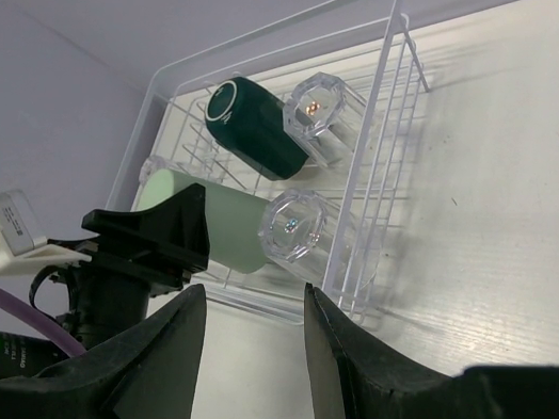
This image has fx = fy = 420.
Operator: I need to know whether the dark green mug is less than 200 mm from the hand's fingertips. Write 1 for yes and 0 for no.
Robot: 0
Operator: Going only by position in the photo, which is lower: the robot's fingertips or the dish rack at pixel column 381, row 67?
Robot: the robot's fingertips
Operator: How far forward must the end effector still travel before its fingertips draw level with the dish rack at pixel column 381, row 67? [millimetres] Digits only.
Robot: 248
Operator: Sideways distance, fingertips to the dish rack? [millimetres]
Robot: 96 right
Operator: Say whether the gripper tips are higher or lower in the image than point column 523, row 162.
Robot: lower
